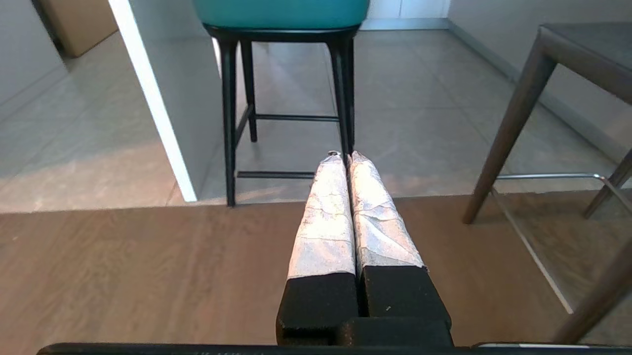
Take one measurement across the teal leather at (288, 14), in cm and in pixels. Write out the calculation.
Physical span ≈ 35.5 cm
Endpoints: (198, 14), (366, 14)
Apparent span = 366 - 198 = 168 px
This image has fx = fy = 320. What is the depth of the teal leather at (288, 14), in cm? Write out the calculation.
Depth = focal length * physical span / apparent span = 320 * 35.5 / 168 = 67.6 cm
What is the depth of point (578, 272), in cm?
84.5
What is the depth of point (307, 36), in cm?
68.2
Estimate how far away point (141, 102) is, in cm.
158.3
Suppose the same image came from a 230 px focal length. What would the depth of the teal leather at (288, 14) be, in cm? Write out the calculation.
Depth = focal length * physical span / apparent span = 230 * 35.5 / 168 = 48.6 cm
